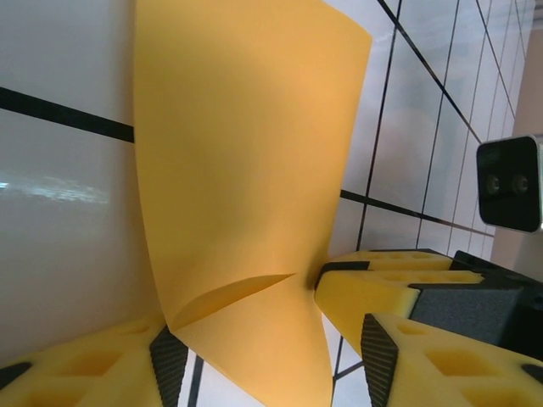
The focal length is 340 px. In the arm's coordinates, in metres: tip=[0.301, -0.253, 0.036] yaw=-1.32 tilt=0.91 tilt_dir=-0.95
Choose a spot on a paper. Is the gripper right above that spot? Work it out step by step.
Paper: at (246, 153)
Spot straight below the gripper: (219, 302)
Gap right in the image ~ 0.012 m
Gap up in the image ~ 0.047 m
Image right, in the arm's axes = (cos(yaw), sin(yaw)) = (cos(-1.32), sin(-1.32)) = (0.248, -0.969)
Image up, in the arm's axes = (-sin(yaw), cos(yaw)) = (0.969, 0.248)
Move = gap right * image right + gap up * image up = 0.012 * (0.248, -0.969) + 0.047 * (0.969, 0.248) = (0.049, 0.000) m
Target = tip + move = (0.301, -0.253) + (0.049, 0.000) = (0.350, -0.253) m
Distance to move = sqrt(0.049**2 + 0.000**2) = 0.049 m
Lined up (within 0.02 m)? 0.049 >= 0.02, so no
